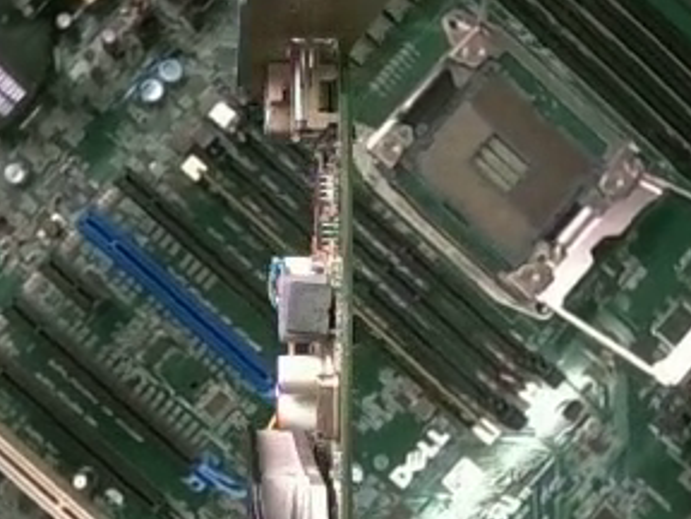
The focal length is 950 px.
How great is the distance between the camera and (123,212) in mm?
339

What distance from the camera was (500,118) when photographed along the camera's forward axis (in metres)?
0.36

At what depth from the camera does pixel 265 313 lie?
0.34m

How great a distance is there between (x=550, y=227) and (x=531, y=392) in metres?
0.06

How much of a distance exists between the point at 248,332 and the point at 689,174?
17.3 centimetres

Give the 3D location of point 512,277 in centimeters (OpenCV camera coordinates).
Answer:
(6.0, 0.7, 35.6)

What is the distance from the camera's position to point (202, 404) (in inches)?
13.51

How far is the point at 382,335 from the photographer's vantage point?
1.146 feet

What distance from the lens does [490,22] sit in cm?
35.8

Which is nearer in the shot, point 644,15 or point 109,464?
point 109,464

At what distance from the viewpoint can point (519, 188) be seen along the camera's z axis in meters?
0.36

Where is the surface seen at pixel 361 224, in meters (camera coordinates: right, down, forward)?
(0.005, -0.013, 0.350)

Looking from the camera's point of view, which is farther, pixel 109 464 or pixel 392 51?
pixel 392 51

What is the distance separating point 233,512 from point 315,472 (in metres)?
0.21

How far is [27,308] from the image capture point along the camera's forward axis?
331mm

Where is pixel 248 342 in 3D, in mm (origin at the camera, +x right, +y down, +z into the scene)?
(-36, 30, 344)

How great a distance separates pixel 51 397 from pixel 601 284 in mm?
207

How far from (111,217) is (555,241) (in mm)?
163

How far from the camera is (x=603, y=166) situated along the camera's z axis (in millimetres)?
361
